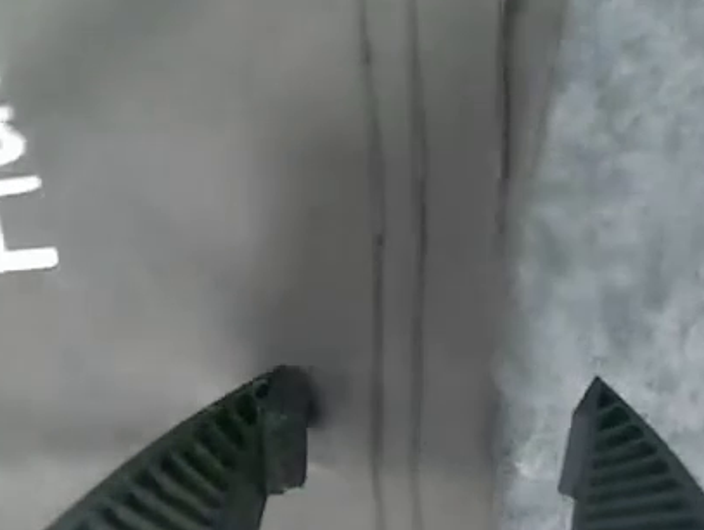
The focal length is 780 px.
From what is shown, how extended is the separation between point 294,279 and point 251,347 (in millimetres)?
14

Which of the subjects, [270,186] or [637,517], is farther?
[270,186]

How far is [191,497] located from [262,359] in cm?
3.6

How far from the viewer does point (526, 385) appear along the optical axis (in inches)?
5.43

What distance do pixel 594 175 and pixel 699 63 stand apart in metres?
0.023

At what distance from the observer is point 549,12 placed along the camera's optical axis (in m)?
0.118

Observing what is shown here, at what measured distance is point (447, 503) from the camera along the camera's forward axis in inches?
5.54

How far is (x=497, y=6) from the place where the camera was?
114mm

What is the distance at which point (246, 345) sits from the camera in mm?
131

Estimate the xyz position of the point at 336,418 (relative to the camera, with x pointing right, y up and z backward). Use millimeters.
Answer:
(-3, -26, -134)

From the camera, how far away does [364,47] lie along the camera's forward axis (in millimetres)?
116

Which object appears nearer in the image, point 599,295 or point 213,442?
point 213,442

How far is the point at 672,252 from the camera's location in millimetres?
131

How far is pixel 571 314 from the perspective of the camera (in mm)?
134

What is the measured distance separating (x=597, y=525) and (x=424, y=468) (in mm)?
45

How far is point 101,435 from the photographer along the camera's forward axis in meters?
0.136

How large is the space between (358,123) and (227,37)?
24 mm

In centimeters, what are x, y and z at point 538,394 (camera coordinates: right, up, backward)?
(3.3, -2.3, -13.8)

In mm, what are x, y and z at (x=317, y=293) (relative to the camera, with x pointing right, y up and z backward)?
(-6, -5, -128)

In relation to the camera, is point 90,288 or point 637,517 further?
point 90,288

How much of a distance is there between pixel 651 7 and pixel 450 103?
0.035 m
